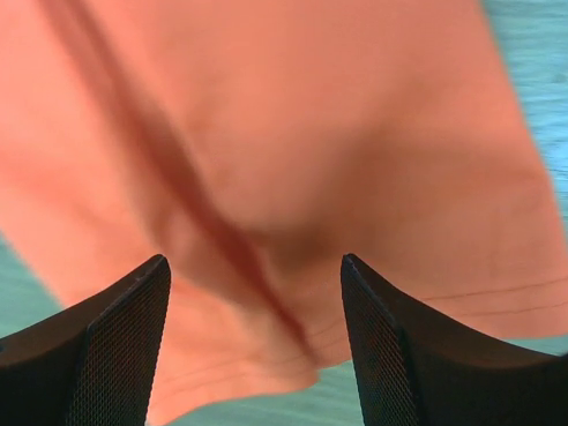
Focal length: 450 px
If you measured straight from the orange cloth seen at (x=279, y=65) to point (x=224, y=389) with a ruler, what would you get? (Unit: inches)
6.2 inches
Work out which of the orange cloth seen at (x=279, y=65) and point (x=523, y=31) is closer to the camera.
point (x=523, y=31)
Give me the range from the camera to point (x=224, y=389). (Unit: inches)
8.7 inches
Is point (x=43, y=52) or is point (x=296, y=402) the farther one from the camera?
point (x=296, y=402)
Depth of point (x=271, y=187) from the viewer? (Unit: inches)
6.5 inches
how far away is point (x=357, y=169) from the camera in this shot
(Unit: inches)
6.1 inches
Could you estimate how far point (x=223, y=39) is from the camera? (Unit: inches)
5.8 inches
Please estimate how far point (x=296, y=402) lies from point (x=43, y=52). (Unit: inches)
7.3 inches
